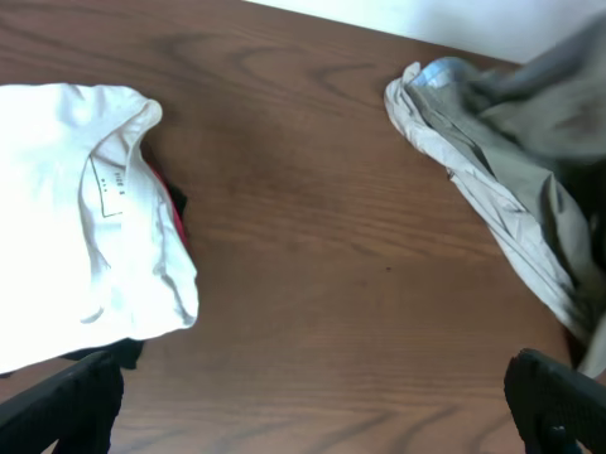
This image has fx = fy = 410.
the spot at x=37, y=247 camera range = 28 centimetres
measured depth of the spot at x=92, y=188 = 30 centimetres
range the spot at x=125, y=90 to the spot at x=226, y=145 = 15 centimetres
